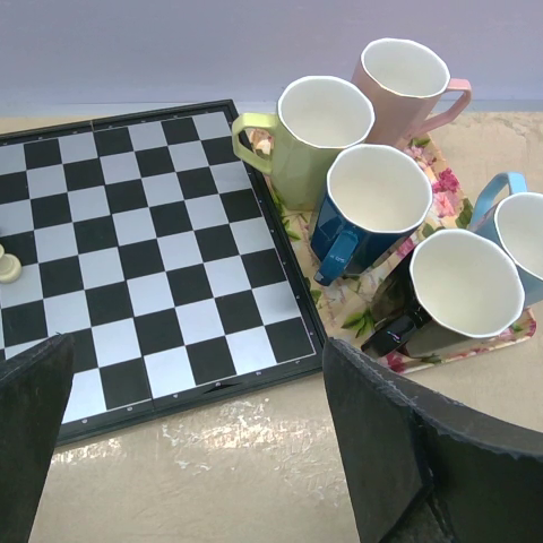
Q: Tell me the sideways offset of the dark blue cup at pixel (373,198) relative to the end effector. Roughly is fine.
A: Right: 14 centimeters
Q: Tell me the sideways offset of the black cup at pixel (458,289) relative to the end effector. Roughly is fine.
A: Right: 19 centimeters
Q: Tell me the sideways offset of the chessboard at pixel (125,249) relative to the end effector. Roughly is fine.
A: Left: 8 centimeters
Q: Tell me the sideways offset of the yellow-green cup at pixel (311,130) relative to the end effector. Roughly is fine.
A: Right: 9 centimeters
Q: What forward distance along the tool axis separates the fingertips from the yellow-green cup at pixel (311,130)? Roughly is fine.
A: 28 centimeters
Q: Tool tip moves 30 centimeters along its heading. Still short of the dark blue cup at pixel (373,198) afterwards?
A: Nope
